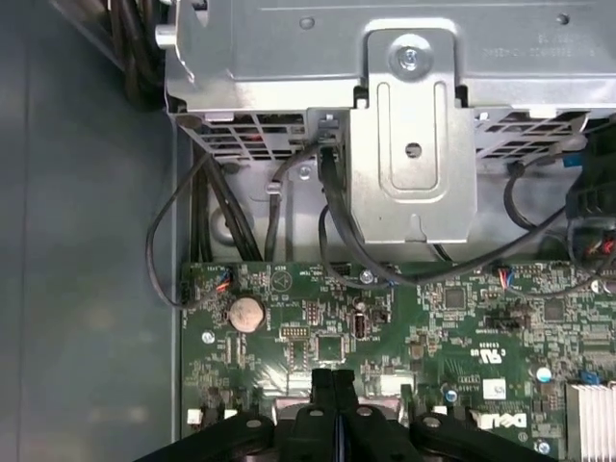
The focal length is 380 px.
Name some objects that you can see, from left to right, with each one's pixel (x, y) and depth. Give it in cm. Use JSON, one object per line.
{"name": "black cable", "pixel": [185, 182], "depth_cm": 20.9}
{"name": "black cable", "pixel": [202, 193], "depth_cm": 24.4}
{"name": "silver screw", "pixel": [208, 337], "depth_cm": 22.5}
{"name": "black cable", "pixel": [233, 212], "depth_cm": 23.8}
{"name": "black cable", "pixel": [275, 200], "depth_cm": 24.3}
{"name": "silver screw", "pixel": [304, 171], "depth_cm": 24.1}
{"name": "black cable", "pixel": [329, 269], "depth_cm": 22.5}
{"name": "black cable", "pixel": [341, 218], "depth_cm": 15.7}
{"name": "silver screw", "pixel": [366, 276], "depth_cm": 22.5}
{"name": "silver screw", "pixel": [407, 57], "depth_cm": 14.8}
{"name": "silver metal bracket", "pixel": [411, 169], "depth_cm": 14.6}
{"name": "silver screw", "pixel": [430, 422], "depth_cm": 10.5}
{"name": "black cable", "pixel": [439, 250], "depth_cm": 22.9}
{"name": "green circuit board", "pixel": [466, 346], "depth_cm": 22.3}
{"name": "black cable", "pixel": [520, 169], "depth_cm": 23.9}

